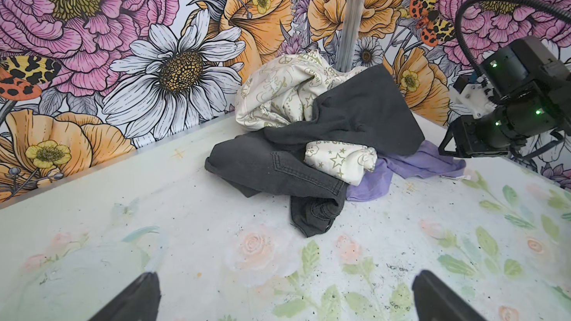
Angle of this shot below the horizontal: 43°
